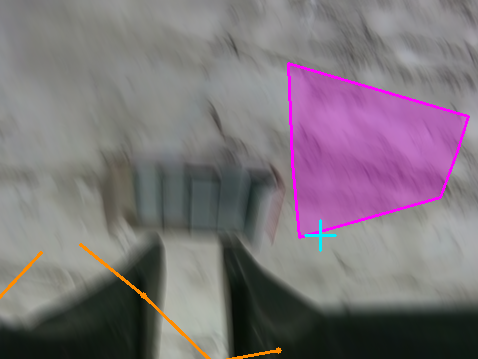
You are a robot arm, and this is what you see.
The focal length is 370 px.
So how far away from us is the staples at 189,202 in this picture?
6.8 inches
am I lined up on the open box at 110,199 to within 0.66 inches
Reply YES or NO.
NO
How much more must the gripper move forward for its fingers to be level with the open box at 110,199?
1.3 inches
